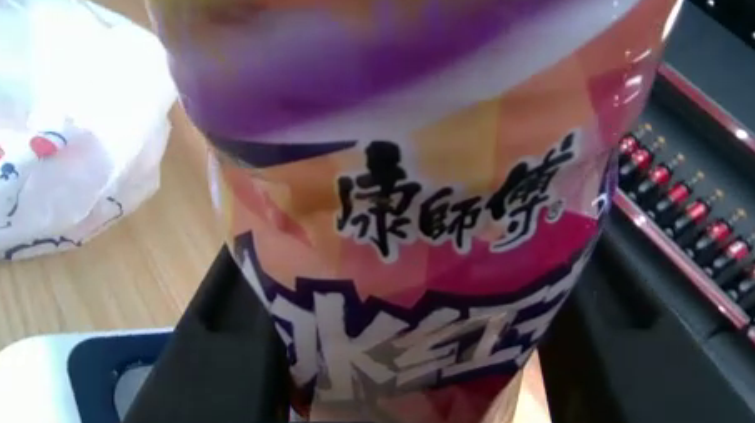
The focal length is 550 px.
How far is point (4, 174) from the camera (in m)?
0.21
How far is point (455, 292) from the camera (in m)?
0.07
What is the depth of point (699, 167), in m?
1.81
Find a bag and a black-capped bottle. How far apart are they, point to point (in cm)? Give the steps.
Bag: pixel (7, 89), depth ≈ 32.4 cm
Black-capped bottle: pixel (659, 177), depth ≈ 184.0 cm
Offset in the image plane ≈ 120.8 cm
Depth offset = 184.0 - 32.4 = 151.6 cm
Straight-line distance = √(offset in the image plane² + depth offset²) = √(120.8² + 151.6²) = 193.8 cm
